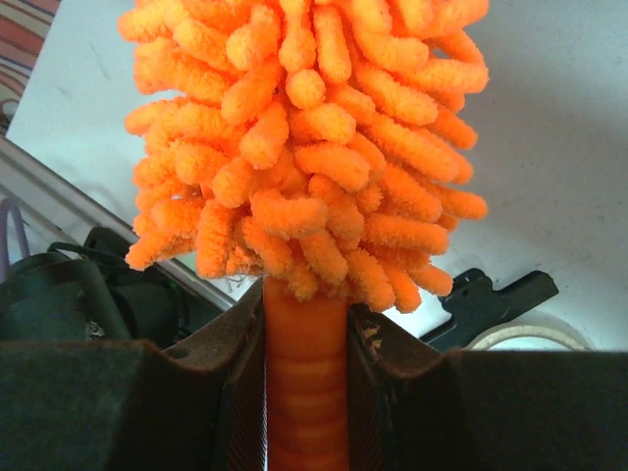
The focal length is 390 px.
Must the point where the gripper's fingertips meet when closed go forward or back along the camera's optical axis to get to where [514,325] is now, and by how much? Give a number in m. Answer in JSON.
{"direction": "forward", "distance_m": 0.109}

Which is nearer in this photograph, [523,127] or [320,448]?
[320,448]

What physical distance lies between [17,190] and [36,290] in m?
0.251

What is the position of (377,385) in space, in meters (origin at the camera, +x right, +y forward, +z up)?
(0.010, 0.062, -0.023)

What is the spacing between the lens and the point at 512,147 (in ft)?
0.879

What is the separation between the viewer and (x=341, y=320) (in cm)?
10.6

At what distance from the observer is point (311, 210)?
0.268 ft

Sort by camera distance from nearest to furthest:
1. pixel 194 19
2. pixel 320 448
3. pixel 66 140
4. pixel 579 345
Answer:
pixel 194 19 < pixel 320 448 < pixel 579 345 < pixel 66 140

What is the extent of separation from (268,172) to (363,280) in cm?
3.5

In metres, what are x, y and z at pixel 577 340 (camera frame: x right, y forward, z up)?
(0.173, 0.252, -0.066)

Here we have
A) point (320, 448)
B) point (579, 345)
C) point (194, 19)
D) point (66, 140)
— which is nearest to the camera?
point (194, 19)

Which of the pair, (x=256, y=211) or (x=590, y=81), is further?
(x=590, y=81)

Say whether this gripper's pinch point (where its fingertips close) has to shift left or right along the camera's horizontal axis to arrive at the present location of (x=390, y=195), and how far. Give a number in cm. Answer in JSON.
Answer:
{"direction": "right", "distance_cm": 2.1}

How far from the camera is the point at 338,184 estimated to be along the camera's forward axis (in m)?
0.090

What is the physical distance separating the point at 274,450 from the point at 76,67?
41.3 centimetres

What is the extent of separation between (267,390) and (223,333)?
0.086 feet

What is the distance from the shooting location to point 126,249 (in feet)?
1.153

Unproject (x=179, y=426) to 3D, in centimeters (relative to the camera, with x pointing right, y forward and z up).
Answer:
(-1.7, 4.8, -2.3)

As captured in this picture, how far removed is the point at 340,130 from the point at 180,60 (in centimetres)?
3.9

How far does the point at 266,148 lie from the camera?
3.09 inches

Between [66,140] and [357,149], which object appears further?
[66,140]

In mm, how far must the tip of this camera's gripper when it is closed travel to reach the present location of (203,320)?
206

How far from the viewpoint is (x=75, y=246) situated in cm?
34.4

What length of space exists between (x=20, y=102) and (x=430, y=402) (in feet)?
1.638

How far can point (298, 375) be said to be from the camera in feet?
0.338

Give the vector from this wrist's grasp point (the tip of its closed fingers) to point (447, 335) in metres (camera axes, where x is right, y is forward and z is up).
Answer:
(0.096, 0.122, -0.049)

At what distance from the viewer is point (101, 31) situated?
36.5 cm
